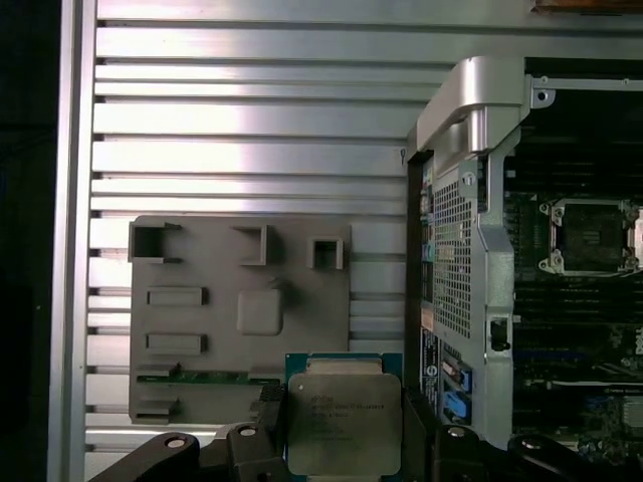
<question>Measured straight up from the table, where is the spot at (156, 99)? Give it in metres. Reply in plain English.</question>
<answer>It's 0.000 meters up.</answer>
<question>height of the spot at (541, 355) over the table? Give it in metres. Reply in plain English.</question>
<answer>It's 0.024 meters up.</answer>
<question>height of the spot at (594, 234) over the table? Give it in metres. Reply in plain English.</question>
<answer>Its height is 0.021 meters.</answer>
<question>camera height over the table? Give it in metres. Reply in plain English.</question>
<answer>It's 0.406 meters up.</answer>
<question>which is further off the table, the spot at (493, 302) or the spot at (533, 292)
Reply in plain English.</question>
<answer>It's the spot at (493, 302).</answer>
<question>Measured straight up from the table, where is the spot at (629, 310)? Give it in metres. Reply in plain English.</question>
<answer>Its height is 0.019 meters.</answer>
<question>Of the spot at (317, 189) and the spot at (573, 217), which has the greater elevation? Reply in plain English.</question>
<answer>The spot at (573, 217) is higher.</answer>
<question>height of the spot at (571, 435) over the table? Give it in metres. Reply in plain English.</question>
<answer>It's 0.018 meters up.</answer>
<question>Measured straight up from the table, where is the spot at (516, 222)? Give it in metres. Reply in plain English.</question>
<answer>It's 0.020 meters up.</answer>
